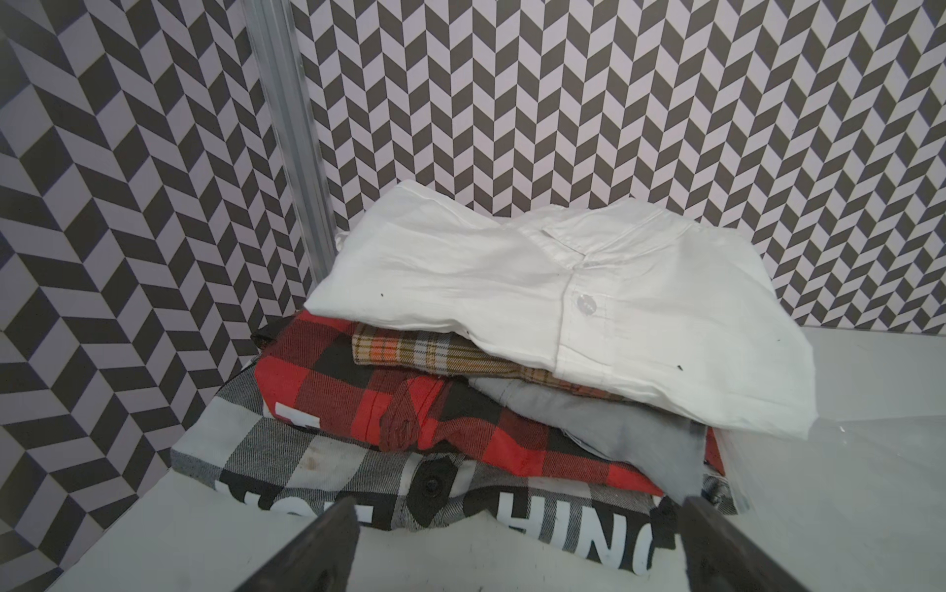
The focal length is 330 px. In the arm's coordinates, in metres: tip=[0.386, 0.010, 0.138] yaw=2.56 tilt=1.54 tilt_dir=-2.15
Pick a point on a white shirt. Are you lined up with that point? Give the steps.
White shirt: at (622, 297)
Spot straight below the gripper: below the picture
Offset right in the picture ≈ 0.081 m
Offset up in the picture ≈ 0.112 m
Picture right, in the arm's axes = (cos(yaw), sin(yaw)) = (cos(2.56), sin(2.56)) = (-0.836, 0.549)
Picture up, in the arm's axes = (-sin(yaw), cos(yaw)) = (-0.549, -0.836)
Move = offset right * picture right + offset up * picture up = 0.081 * (-0.836, 0.549) + 0.112 * (-0.549, -0.836) = (-0.129, -0.049) m
New position = tip + move = (0.386, 0.010) + (-0.129, -0.049) = (0.257, -0.039) m
Distance to move = sqrt((-0.129)^2 + (-0.049)^2) = 0.138 m
Lined up (within 0.02 m)? 0.138 >= 0.02, so no
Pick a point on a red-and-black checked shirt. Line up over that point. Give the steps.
Red-and-black checked shirt: at (392, 408)
Spot straight below the gripper: below the picture
Offset right in the picture ≈ -0.052 m
Offset up in the picture ≈ 0.084 m
Picture right, in the arm's axes = (cos(yaw), sin(yaw)) = (cos(2.56), sin(2.56)) = (-0.836, 0.549)
Picture up, in the arm's axes = (-sin(yaw), cos(yaw)) = (-0.549, -0.836)
Move = offset right * picture right + offset up * picture up = -0.052 * (-0.836, 0.549) + 0.084 * (-0.549, -0.836) = (-0.003, -0.099) m
New position = tip + move = (0.386, 0.010) + (-0.003, -0.099) = (0.383, -0.089) m
Distance to move = sqrt((-0.003)^2 + (-0.099)^2) = 0.099 m
Lined up before moving (within 0.02 m)? 0.099 >= 0.02, so no
